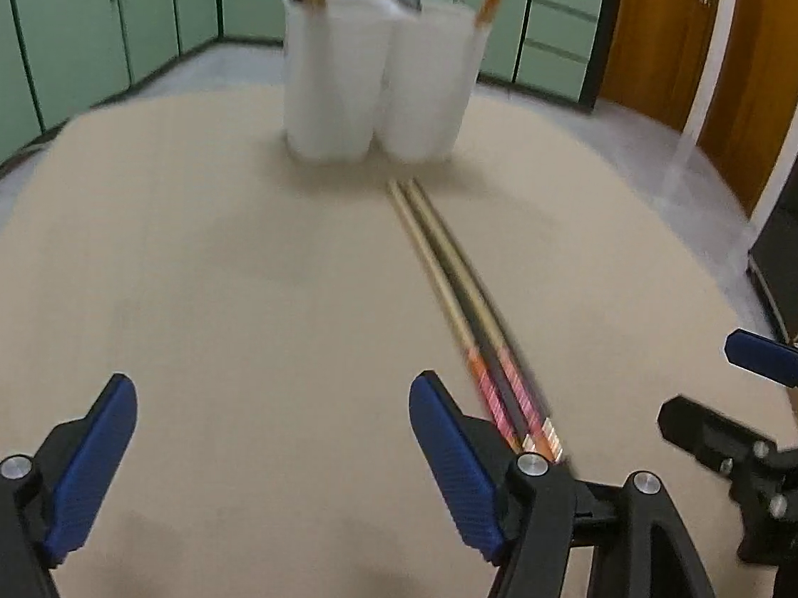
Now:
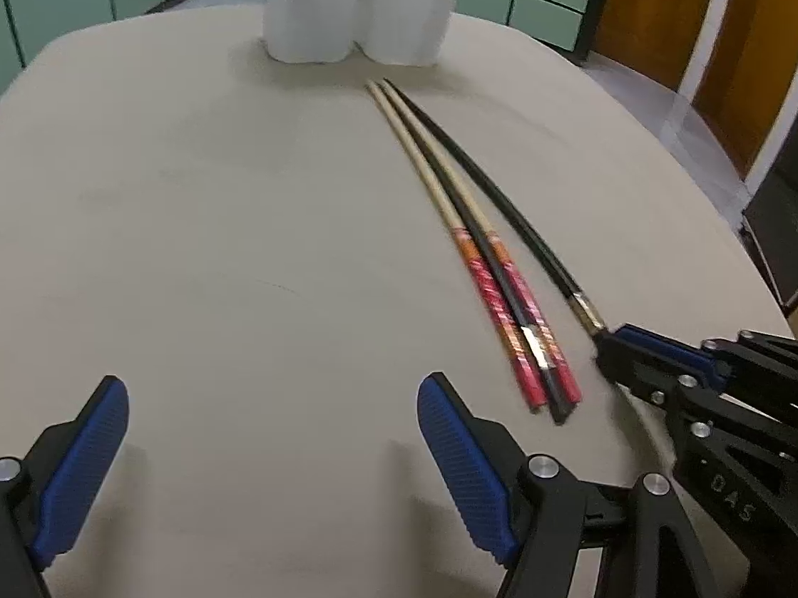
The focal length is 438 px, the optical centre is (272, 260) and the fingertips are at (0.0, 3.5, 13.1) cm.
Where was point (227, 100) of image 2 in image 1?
[250, 207]
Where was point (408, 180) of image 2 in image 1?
[424, 295]
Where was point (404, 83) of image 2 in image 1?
[422, 184]
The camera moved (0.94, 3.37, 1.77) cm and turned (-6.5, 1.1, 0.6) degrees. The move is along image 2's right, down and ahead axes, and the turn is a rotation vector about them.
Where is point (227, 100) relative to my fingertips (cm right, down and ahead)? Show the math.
Same point in image 1: (250, 207)
Lens distortion: too large to triangulate
Depth by eye ≈ 26.6 cm
Right of the camera ≈ -2.9 cm
Down from the camera ≈ -10.2 cm
Offset = (right, down, depth) - fingertips = (-2.9, -10.2, 26.6) - (0.0, 3.5, 13.1) = (-2.9, -13.7, 13.5) cm
If I closed now, would that point be between the fingertips? no
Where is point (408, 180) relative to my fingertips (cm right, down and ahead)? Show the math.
Same point in image 1: (424, 295)
Lens distortion: too large to triangulate
Depth by eye ≈ 21.4 cm
Right of the camera ≈ 7.0 cm
Down from the camera ≈ -4.1 cm
Offset = (right, down, depth) - fingertips = (7.0, -4.1, 21.4) - (0.0, 3.5, 13.1) = (7.0, -7.6, 8.3) cm
If I closed now, would that point be between the fingertips? no
